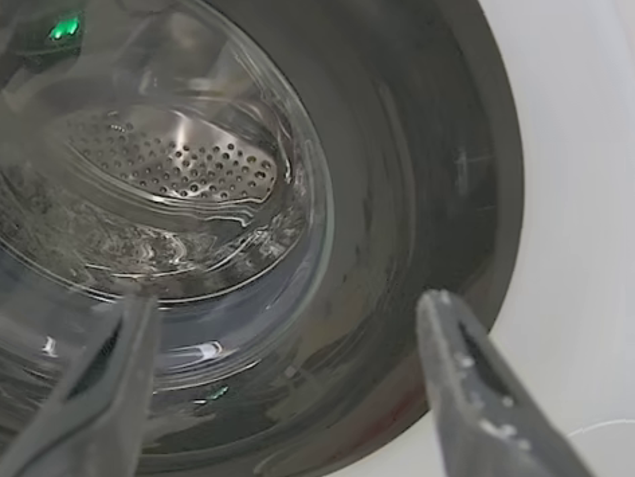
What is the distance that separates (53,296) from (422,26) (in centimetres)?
33.1

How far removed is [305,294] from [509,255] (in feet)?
0.440

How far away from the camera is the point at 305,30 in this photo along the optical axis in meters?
0.317

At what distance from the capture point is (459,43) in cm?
30.2

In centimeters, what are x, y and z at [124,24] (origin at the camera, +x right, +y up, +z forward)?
(-10.7, 11.7, 36.6)

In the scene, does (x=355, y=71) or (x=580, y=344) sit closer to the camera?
(x=355, y=71)

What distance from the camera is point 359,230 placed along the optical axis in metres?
0.387

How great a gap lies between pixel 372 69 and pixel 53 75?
7.71 inches

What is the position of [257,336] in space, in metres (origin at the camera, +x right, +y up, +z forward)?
(-0.043, -0.069, 0.458)

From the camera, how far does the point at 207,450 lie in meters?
0.473

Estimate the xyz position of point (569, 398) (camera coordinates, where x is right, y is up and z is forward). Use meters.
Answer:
(0.179, -0.114, 0.478)

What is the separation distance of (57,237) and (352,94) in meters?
0.251

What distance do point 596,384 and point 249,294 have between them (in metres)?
0.251

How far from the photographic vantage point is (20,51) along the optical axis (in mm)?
377

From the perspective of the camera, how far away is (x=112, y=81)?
0.394m

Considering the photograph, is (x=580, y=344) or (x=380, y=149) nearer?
(x=380, y=149)

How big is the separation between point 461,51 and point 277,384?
0.826ft

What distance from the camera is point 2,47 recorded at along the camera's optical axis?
37.3 cm

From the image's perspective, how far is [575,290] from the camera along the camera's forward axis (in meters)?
0.423

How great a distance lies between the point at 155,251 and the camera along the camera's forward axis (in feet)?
1.546
